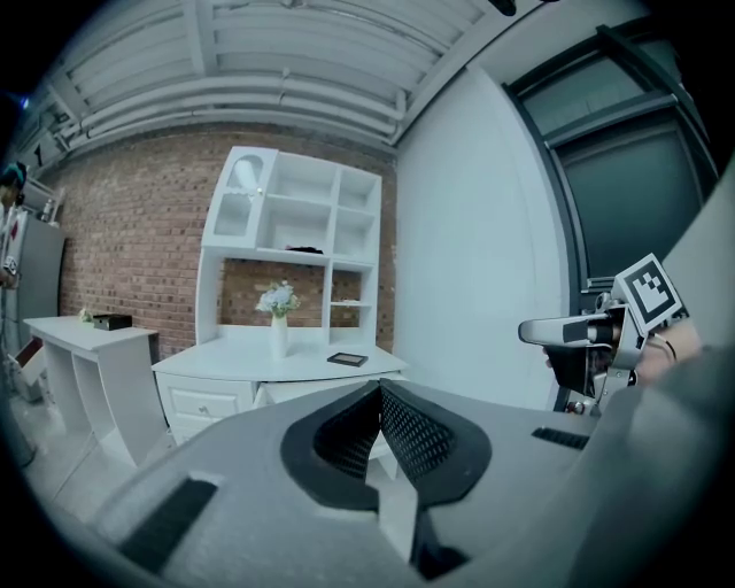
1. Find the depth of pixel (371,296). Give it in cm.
About 106.5 centimeters.
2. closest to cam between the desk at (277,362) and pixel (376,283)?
The desk at (277,362).
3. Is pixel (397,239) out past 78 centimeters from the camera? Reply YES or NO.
YES.
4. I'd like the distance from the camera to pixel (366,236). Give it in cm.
About 118.8 centimeters.
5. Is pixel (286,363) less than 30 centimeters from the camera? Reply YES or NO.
NO.
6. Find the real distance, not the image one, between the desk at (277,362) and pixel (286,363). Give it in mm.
About 40 millimeters.
